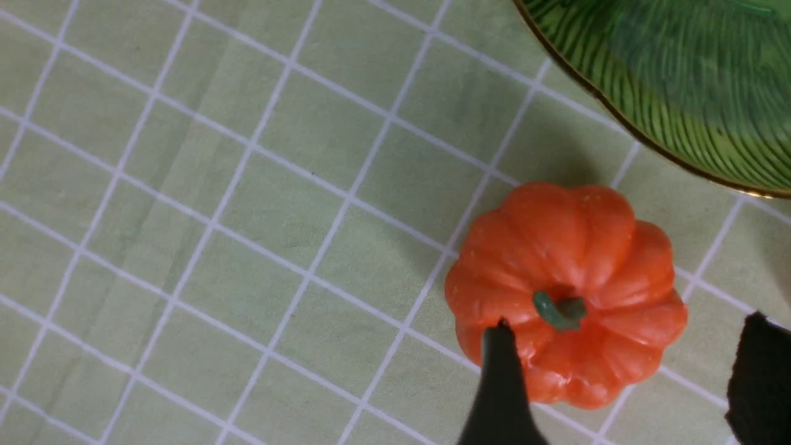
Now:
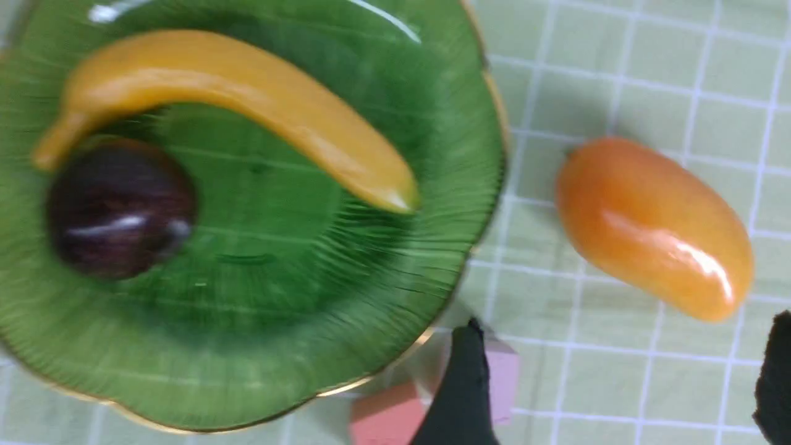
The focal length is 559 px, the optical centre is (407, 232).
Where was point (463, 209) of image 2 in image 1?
out of view
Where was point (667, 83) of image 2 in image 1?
out of view
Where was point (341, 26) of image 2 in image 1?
out of view
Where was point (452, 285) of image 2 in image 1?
out of view
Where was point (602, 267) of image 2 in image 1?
out of view
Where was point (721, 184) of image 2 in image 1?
out of view
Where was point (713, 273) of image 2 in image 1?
out of view
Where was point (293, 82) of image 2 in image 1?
out of view
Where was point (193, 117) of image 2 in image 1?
out of view
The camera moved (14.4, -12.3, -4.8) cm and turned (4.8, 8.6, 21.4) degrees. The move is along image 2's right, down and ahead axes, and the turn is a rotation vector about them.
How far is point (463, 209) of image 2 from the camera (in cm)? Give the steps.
Same point in image 1: out of view, so can't triangulate
Depth by eye: about 28.6 cm
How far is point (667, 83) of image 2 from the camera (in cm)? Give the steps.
Same point in image 1: out of view, so can't triangulate
Depth by eye: about 32.9 cm
